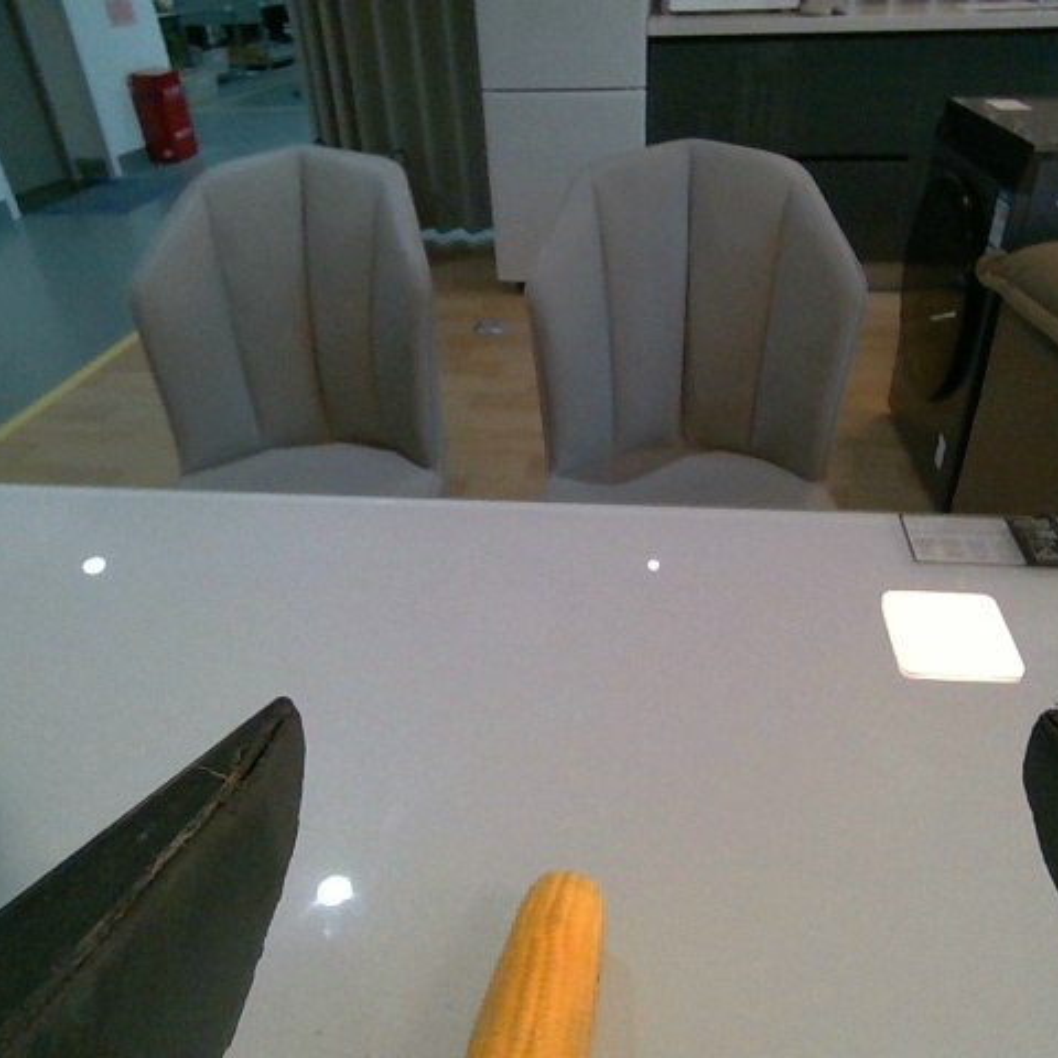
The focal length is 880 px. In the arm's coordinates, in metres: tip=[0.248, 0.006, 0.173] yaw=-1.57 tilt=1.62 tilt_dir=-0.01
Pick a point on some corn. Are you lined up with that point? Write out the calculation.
Corn: pixel (538, 966)
Where the gripper would land if lowered straight down: below the picture
Gap right in the picture ≈ -0.038 m
Gap up in the picture ≈ 0.171 m
Picture right, in the arm's axes = (cos(yaw), sin(yaw)) = (cos(-1.57), sin(-1.57)) = (0.001, -1.000)
Picture up, in the arm's axes = (-sin(yaw), cos(yaw)) = (1.000, 0.001)
Move = gap right × picture right + gap up × picture up = -0.038 × (0.001, -1.000) + 0.171 × (1.000, 0.001) = (0.171, 0.038) m
Goal = tip + move = (0.248, 0.006) + (0.171, 0.038) = (0.419, 0.044) m
Length of the move = √(0.171² + 0.038²) = 0.175 m
Lined up (within 0.02 m)? 0.175 ≥ 0.02, so no
